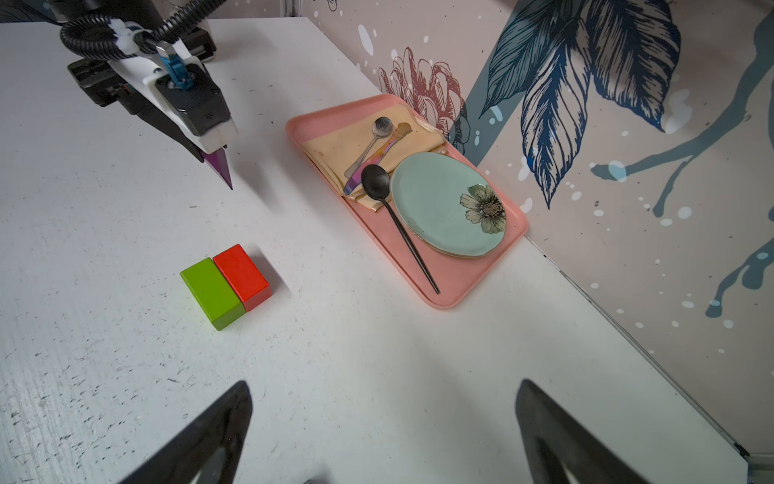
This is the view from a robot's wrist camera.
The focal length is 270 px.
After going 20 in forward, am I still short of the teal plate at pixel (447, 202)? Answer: no
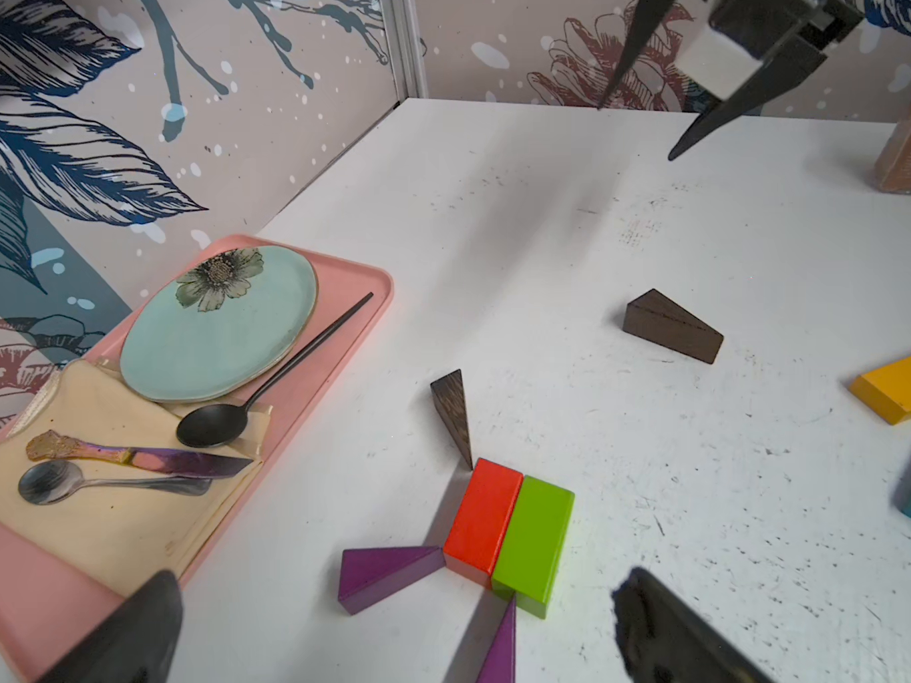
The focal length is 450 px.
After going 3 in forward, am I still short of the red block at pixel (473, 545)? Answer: yes
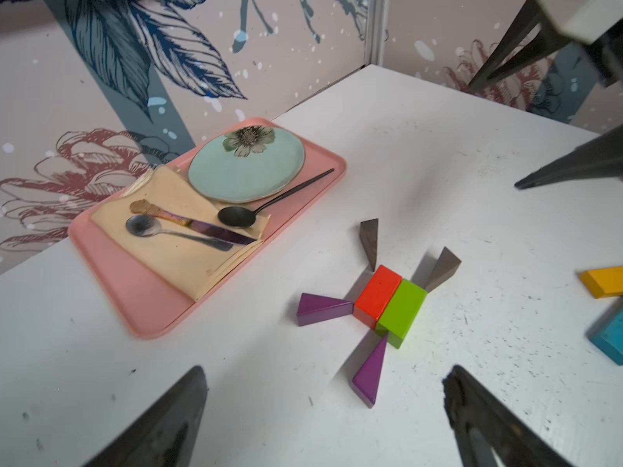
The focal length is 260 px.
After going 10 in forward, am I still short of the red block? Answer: no
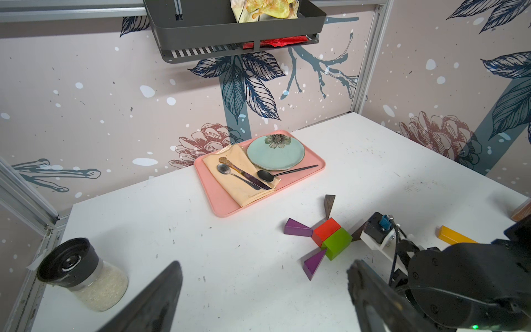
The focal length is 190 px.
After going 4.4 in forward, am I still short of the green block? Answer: yes
